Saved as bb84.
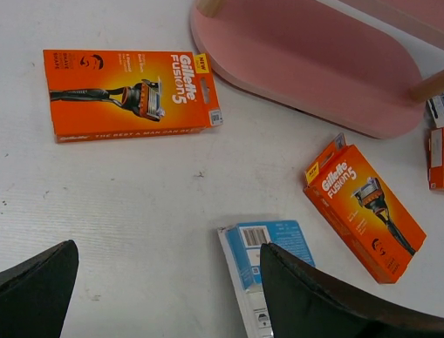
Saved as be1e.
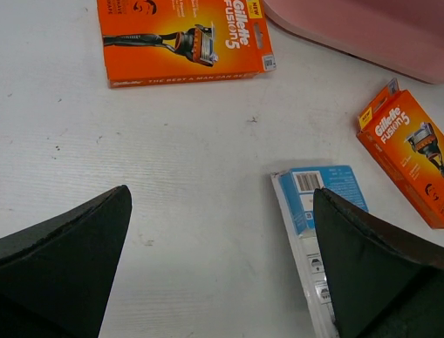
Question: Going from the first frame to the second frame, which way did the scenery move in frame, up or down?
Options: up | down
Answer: up

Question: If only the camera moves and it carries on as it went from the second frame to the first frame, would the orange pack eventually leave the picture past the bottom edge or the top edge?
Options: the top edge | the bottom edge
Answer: the bottom edge

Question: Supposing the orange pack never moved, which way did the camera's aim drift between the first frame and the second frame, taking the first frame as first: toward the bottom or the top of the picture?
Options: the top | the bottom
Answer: the bottom

